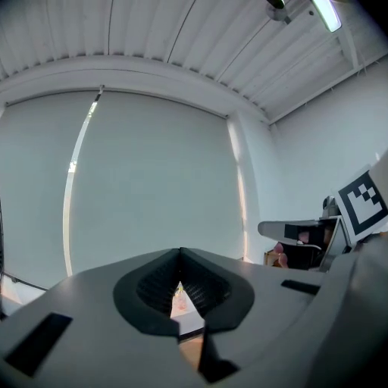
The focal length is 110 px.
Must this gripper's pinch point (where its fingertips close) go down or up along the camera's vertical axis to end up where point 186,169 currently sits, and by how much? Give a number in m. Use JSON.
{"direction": "up", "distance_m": 0.303}

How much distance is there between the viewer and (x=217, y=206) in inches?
51.03

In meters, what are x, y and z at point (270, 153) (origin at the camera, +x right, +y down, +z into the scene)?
(1.326, -0.688, 1.766)

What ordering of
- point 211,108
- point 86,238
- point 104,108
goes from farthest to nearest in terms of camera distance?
point 211,108 > point 104,108 > point 86,238

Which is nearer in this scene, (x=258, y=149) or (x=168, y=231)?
(x=168, y=231)

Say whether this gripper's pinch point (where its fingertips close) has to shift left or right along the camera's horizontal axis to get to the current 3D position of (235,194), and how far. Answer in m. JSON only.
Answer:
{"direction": "right", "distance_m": 0.545}

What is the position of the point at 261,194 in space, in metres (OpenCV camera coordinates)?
(0.874, 0.006, 1.392)

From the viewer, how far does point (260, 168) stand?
149.5 cm

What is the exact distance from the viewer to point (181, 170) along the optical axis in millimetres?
1154

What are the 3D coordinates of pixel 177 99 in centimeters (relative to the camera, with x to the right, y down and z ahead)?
(-19.8, -128.8, 127.1)

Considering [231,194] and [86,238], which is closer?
[86,238]

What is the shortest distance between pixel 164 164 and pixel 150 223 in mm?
578

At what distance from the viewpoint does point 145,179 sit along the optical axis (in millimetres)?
970

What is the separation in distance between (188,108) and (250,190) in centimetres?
136.7

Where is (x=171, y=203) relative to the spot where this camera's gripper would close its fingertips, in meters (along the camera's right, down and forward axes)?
(-0.202, 0.037, 0.940)

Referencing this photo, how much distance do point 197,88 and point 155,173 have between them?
1.324 meters

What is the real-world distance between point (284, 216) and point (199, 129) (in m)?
1.891

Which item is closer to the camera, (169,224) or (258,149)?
(169,224)

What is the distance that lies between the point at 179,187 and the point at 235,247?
1029mm

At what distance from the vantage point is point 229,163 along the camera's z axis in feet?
4.984

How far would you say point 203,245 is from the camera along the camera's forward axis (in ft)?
3.744

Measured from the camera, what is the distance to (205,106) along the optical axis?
1.483 metres

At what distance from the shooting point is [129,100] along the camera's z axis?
0.994 meters

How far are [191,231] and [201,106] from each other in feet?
5.569

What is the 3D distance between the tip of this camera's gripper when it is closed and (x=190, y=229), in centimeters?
103.1

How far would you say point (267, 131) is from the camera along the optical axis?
195.2 centimetres

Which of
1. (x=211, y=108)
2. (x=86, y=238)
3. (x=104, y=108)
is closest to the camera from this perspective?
(x=86, y=238)
